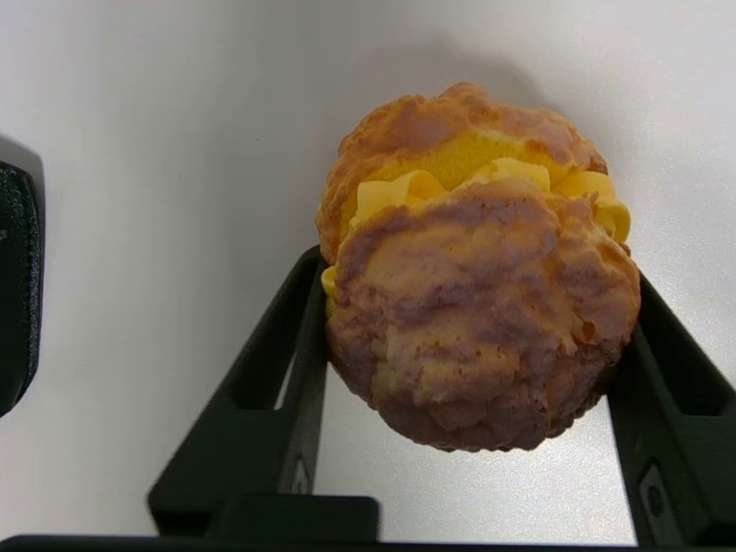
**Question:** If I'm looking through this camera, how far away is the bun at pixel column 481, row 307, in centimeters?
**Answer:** 8.5

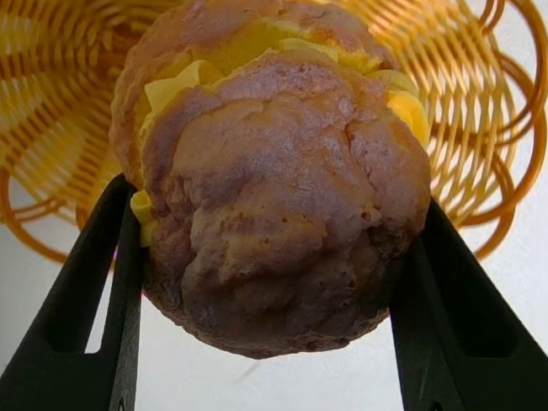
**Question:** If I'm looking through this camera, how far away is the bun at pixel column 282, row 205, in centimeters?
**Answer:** 9.2

